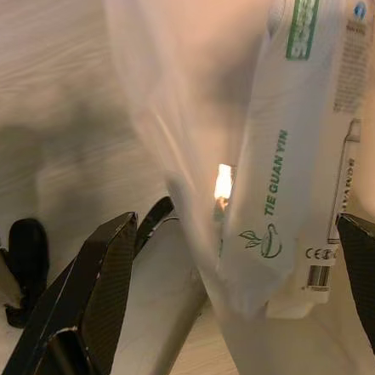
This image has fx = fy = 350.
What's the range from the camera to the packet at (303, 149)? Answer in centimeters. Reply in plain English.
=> Relative to the camera, the packet at (303, 149) sits at a depth of 12.0 centimetres.
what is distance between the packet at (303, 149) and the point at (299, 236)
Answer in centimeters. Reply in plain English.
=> The 3D distance between the packet at (303, 149) and the point at (299, 236) comes to 3.1 centimetres.
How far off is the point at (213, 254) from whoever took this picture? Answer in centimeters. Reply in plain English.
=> The distance from the camera to the point at (213, 254) is 15.2 centimetres.
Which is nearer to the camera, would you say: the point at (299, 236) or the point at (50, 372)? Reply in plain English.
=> Depth-wise, of the point at (299, 236) and the point at (50, 372), the nearer is the point at (50, 372).
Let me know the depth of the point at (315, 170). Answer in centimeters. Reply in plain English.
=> In camera coordinates, the point at (315, 170) has a depth of 11.9 centimetres.
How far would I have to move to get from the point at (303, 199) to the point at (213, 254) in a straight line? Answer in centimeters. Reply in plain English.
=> Between the point at (303, 199) and the point at (213, 254), the distance is 5.0 centimetres.
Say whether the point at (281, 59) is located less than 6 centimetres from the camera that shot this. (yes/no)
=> no
